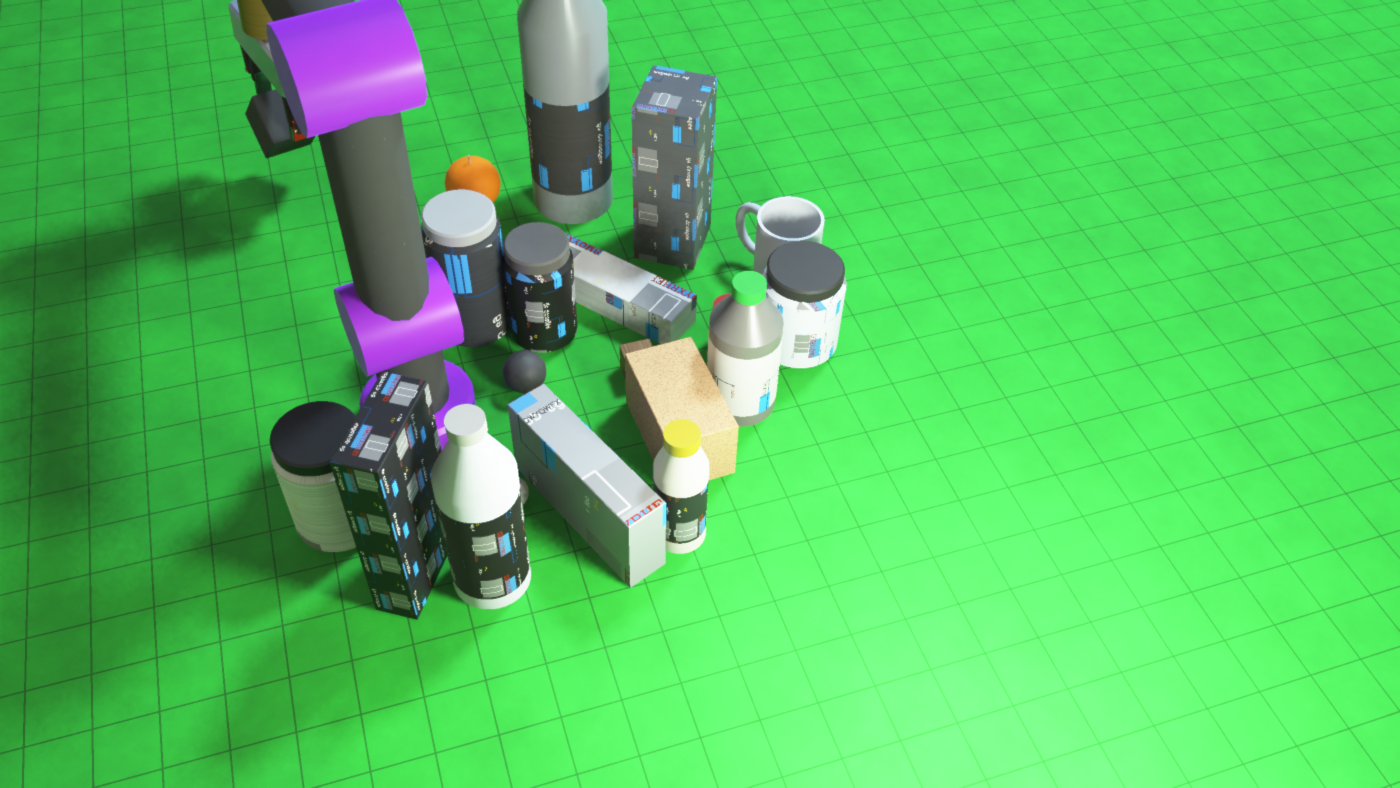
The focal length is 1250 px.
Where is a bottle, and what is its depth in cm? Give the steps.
Pixel: (682, 485)
Edges: (653, 486), (707, 486)
Size in pixels = 707 − 653 = 54 px
True size ≈ 4.4 cm
Distance = focal length × true size ÷ size in pixels = 1250 × 4.4 ÷ 54 = 101.9 cm
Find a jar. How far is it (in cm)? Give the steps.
Pixel: (540, 287)
Edges: (533, 222), (546, 351)
Size in pixels = √((546 − 533)² + (351 − 222)²) = 130 px
True size ≈ 12.8 cm
Distance = focal length × true size ÷ size in pixels = 1250 × 12.8 ÷ 130 = 123.1 cm
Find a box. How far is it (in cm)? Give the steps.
Pixel: (673, 165)
Edges: (666, 264), (675, 69)
Size in pixels = √((675 − 666)² + (264 − 69)²) = 195 px
True size ≈ 20.5 cm
Distance = focal length × true size ÷ size in pixels = 1250 × 20.5 ÷ 195 = 131.4 cm
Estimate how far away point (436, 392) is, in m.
1.12
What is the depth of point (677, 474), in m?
1.01
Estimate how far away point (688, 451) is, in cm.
99.4
